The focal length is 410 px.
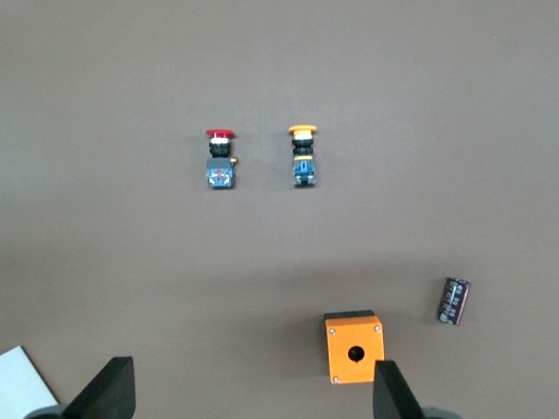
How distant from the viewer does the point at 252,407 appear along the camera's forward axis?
604mm

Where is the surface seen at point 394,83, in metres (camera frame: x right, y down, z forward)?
(0.159, -0.175, 0.572)

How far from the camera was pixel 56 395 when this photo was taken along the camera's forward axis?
2.024ft

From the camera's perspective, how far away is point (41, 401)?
591 mm

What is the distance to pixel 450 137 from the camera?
572 millimetres

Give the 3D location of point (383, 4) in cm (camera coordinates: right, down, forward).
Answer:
(14.3, -28.2, 56.8)

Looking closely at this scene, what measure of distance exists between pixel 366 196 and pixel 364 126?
9.8 cm

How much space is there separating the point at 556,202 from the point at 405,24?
326 mm

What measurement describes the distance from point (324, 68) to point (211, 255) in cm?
30.8

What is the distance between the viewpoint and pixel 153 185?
595 mm

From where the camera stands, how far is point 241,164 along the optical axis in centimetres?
58.7

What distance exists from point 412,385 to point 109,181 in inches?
20.97

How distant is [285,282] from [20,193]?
411 mm

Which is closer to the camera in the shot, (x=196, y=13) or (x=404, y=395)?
(x=404, y=395)

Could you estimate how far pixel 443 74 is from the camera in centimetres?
56.9

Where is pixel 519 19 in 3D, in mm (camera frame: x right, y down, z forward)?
(329, -260, 560)

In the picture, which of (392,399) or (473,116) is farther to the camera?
(473,116)

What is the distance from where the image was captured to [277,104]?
0.58m

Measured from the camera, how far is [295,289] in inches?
23.32

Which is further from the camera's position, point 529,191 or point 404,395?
point 529,191

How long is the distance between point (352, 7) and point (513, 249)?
0.41 m
